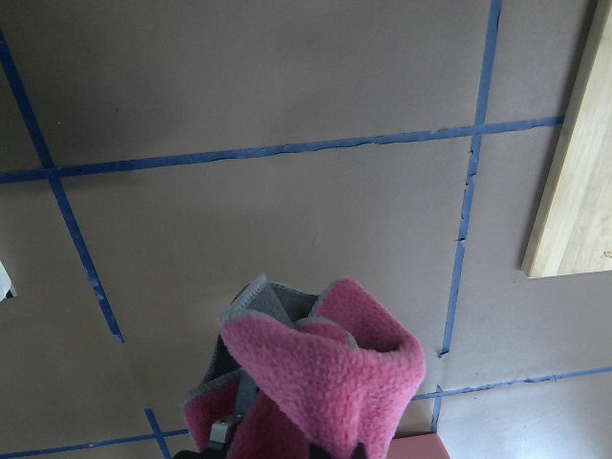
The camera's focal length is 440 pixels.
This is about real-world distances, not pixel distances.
The point at 559,166 and the point at 93,161: distance? Roughly is fine.
0.44 metres.
depth of the point at 81,76
Roughly is fine.
0.36 metres.
How far does the point at 513,284 lie from the point of view of this shot? Roughly is fine.
0.54 metres.
How far from the camera would you say the point at 148,167 is? Roughly is fine.
0.40 metres.
What's the distance to the point at 585,76 from the camera position? Roughly is fine.
0.40 metres.
What depth would a depth sensor at the camera report for the point at 563,411? Roughly is fine.
0.70 metres.
Please verify whether the lens is less than 0.6 metres from the point at 93,161. Answer yes or no.
Yes.
Depth estimate for the point at 559,166, please. Roughly is fine.
0.44 metres.
